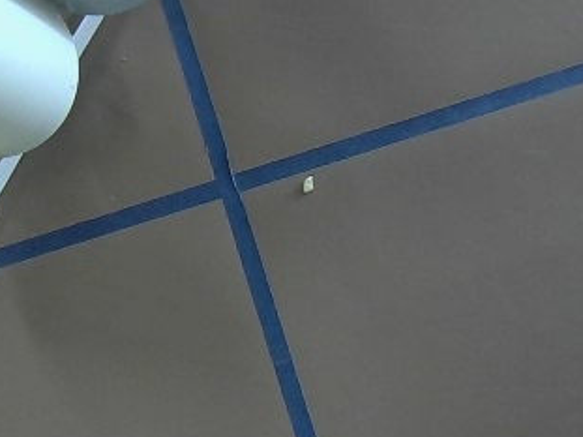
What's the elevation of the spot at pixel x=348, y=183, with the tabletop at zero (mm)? 0
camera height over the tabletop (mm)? 433
